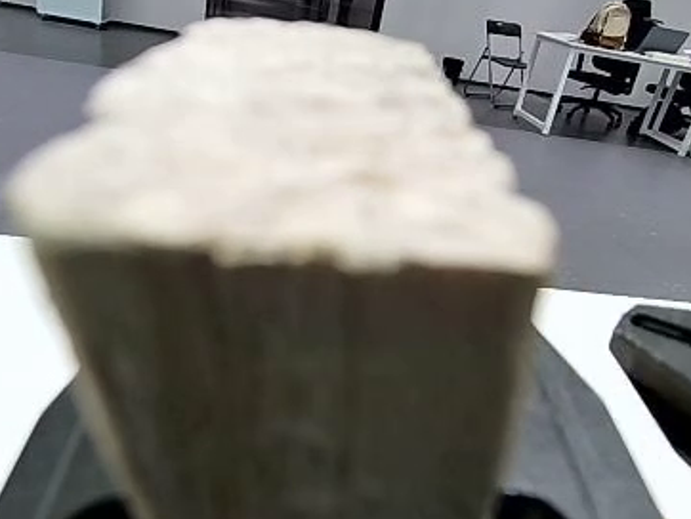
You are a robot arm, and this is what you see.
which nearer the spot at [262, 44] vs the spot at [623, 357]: the spot at [262, 44]
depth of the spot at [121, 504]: 5 centimetres
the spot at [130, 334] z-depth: 4 centimetres
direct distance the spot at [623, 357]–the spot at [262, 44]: 8 centimetres
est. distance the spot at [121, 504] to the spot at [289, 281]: 3 centimetres
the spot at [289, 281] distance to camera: 4 centimetres
